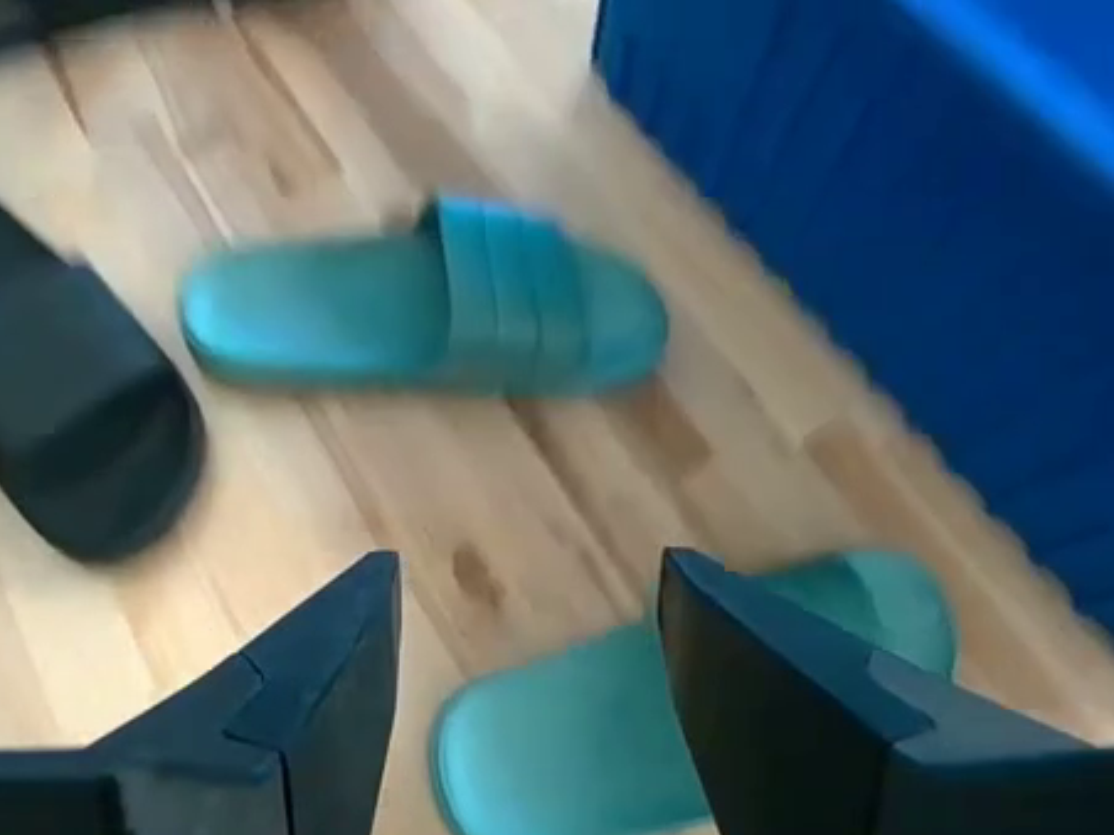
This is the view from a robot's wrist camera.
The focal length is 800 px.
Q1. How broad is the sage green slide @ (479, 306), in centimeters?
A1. 9.7 centimeters wide.

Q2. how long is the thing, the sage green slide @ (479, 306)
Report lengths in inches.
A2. I'd say 10.3 inches.

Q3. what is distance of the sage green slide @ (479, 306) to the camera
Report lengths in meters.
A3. About 0.400 meters.

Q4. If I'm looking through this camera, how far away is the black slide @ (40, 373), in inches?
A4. Maybe 14.5 inches.

